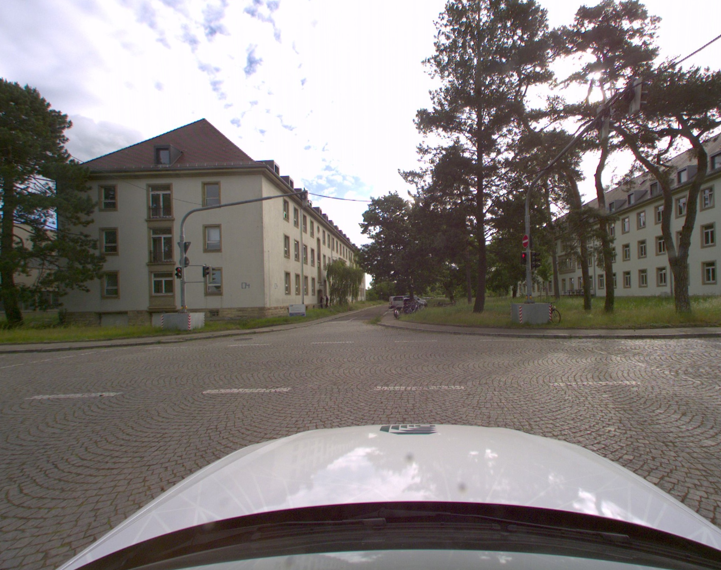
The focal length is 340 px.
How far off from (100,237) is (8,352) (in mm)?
18527

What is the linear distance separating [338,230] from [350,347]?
53091 mm

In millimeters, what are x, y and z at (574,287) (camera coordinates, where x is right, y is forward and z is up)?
(36831, 54024, -415)

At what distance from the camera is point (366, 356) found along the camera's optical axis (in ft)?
28.8

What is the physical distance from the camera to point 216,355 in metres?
10.5

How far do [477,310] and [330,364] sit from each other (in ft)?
56.2

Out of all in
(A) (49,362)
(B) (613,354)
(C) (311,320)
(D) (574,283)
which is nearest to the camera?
(B) (613,354)

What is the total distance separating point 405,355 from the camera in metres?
8.65

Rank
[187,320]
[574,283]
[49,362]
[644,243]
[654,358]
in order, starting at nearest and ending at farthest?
[654,358]
[49,362]
[187,320]
[644,243]
[574,283]

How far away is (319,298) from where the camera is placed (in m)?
46.1

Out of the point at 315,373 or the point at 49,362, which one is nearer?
the point at 315,373

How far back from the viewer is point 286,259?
33.4 m

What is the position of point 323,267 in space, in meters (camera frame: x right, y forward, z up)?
(-4.79, 47.30, 2.34)

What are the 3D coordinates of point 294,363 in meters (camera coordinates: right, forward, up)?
(-1.51, 8.22, -1.85)

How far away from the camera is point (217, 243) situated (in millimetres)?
29411

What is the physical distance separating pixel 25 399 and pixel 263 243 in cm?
2257

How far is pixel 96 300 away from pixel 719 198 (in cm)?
5433

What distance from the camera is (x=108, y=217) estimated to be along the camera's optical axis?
30.2 metres

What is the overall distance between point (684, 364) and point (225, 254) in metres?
28.7

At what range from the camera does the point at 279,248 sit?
3165cm

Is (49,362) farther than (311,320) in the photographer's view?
No

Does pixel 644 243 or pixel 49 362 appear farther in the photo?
pixel 644 243

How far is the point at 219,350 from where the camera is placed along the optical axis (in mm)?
11526
